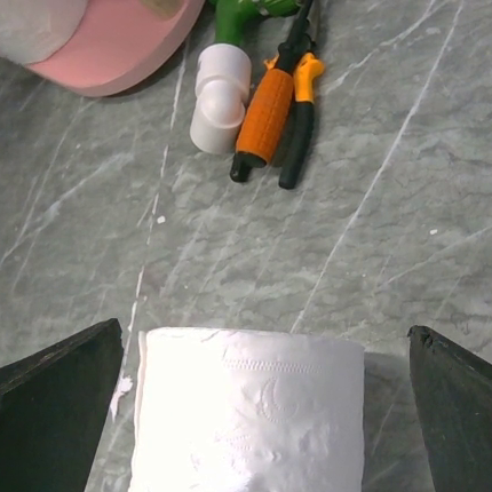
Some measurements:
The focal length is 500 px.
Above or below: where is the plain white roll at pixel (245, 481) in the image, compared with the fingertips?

below

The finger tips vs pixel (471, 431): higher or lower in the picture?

higher

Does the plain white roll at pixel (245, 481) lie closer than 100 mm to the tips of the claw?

yes

